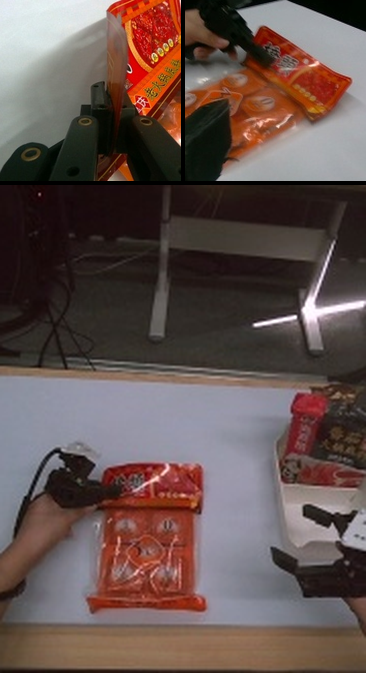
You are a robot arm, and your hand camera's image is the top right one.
From where the picture was taken, the point at (269, 56) is about thirty-seven centimetres away.
In this photo, of the packet at pixel (306, 73) and the point at (257, 150), the one closer to the camera is the point at (257, 150).
The z-distance from the camera to the point at (297, 119) is thirty centimetres.
